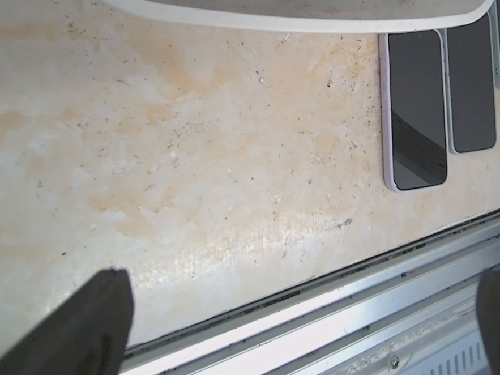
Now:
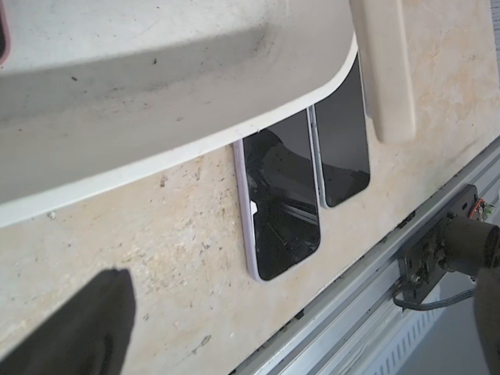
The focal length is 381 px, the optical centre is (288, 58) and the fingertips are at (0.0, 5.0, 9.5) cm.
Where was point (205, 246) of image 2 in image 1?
[353, 145]
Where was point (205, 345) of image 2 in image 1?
[347, 225]
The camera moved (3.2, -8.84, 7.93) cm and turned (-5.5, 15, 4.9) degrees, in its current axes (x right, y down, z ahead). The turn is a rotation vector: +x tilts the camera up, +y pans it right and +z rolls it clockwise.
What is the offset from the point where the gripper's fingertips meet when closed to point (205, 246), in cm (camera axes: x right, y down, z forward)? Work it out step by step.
Same point in image 1: (353, 145)
Lens distortion: small
Without the rotation = (353, 145) rotated by (5.5, -15, -4.9) degrees = (258, 105)
Parallax in y = 105 − 246 = -141 px
Pixels from centre = 105 − 58 = 47 px
Depth = (focal length × move down − pixels from centre × move ahead) / parallax = (381 × (-8.84) − 47 × 7.93) / (-141) = (-3368.04 − 372.71) / (-141) = -3740.75 / (-141) = 26.5 cm
Right of the camera ≈ -5.8 cm
Down from the camera ≈ 12.3 cm
Offset = (right, down, depth) − fingertips = (-5.8, 12.3, 26.5) − (0.0, 5.0, 9.5) = (-5.8, 7.3, 17.0) cm
Would the fingertips close on that exact spot? no
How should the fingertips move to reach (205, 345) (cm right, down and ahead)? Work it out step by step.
Same point in image 1: (347, 225)
Lens distortion: small
Without the rotation = (347, 225) rotated by (5.5, -15, -4.9) degrees = (258, 180)
Parallax in y = 180 − 345 = -165 px
Pixels from centre = 180 − 58 = 122 px
Depth = (focal length × move down − pixels from centre × move ahead) / parallax = (381 × (-8.84) − 122 × 7.93) / (-165) = (-3368.04 − 967.46) / (-165) = -4335.5 / (-165) = 26.3 cm
Right of the camera ≈ -5.8 cm
Down from the camera ≈ 18.6 cm
Offset = (right, down, depth) − fingertips = (-5.8, 18.6, 26.3) − (0.0, 5.0, 9.5) = (-5.8, 13.6, 16.8) cm
Would the fingertips close on that exact spot? no
